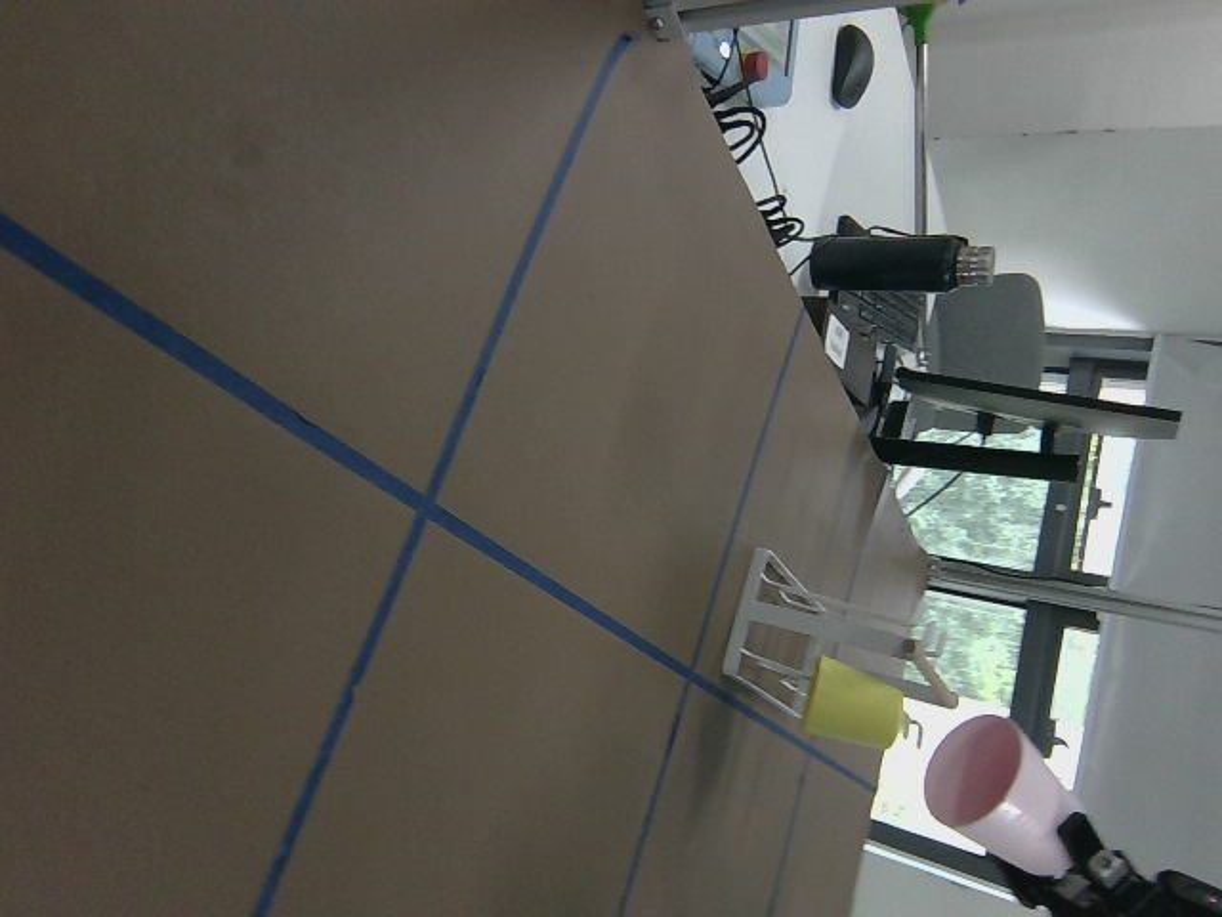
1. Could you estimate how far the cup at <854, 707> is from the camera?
80.9 centimetres.
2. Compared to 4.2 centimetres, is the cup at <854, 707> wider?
Yes.
